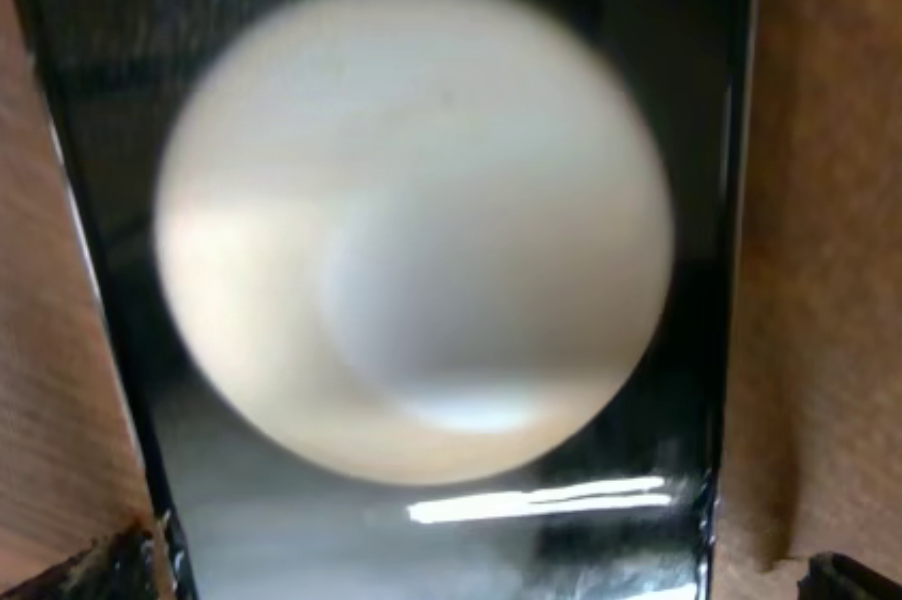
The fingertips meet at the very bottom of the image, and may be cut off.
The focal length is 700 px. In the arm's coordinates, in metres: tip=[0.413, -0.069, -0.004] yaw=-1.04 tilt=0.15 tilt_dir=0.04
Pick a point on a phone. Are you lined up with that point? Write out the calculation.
Phone: pixel (484, 594)
Spot straight below the gripper: (481, 585)
Offset right in the image ≈ 0.000 m
Offset up in the image ≈ -0.001 m
Image right, in the arm's axes = (cos(yaw), sin(yaw)) = (cos(-1.04), sin(-1.04)) = (0.506, -0.862)
Image up, in the arm's axes = (-sin(yaw), cos(yaw)) = (0.862, 0.506)
Move = offset right * image right + offset up * image up = 0.000 * (0.506, -0.862) + (-0.001) * (0.862, 0.506) = (-0.001, -0.001) m
Target = tip + move = (0.413, -0.069) + (-0.001, -0.001) = (0.412, -0.070) m
Distance to move = sqrt((-0.001)^2 + (-0.001)^2) = 0.001 m
Lined up (within 0.02 m)? 0.001 < 0.02, so yes
